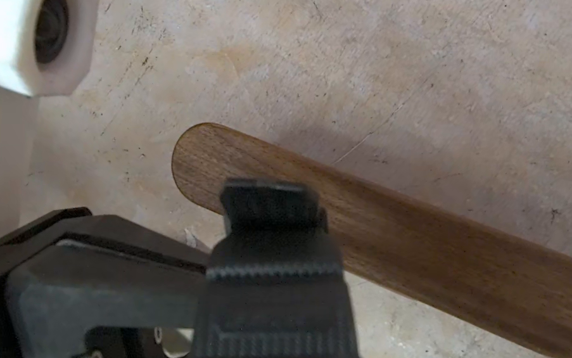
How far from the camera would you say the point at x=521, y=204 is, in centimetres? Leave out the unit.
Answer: 30.5
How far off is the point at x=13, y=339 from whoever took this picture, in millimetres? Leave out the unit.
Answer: 99
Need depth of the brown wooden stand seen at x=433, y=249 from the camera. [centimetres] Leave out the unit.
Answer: 22.6
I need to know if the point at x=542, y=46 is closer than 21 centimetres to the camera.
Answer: nope
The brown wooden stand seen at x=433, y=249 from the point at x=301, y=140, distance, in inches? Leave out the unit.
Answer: 6.0
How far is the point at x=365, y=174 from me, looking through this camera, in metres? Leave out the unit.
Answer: 0.330
